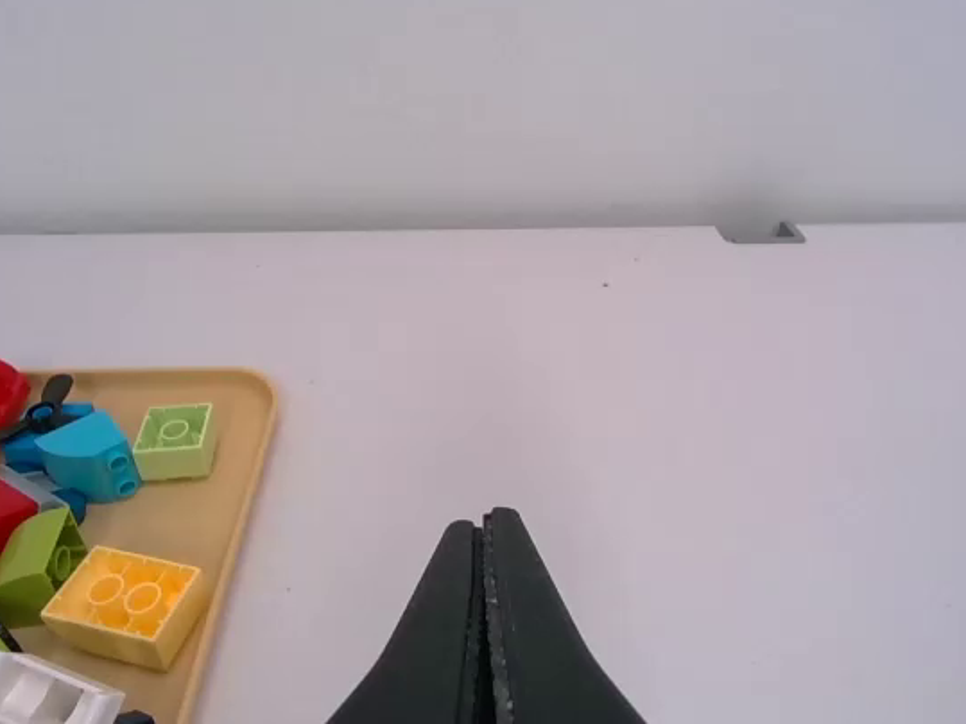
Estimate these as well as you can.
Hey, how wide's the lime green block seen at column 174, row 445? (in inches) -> 1.5 in
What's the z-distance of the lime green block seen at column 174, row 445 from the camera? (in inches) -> 13.0 in
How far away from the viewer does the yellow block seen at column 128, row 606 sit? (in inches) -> 10.2 in
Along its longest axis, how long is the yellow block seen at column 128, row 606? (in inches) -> 2.1 in
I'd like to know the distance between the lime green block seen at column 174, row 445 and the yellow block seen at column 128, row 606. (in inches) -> 3.4 in
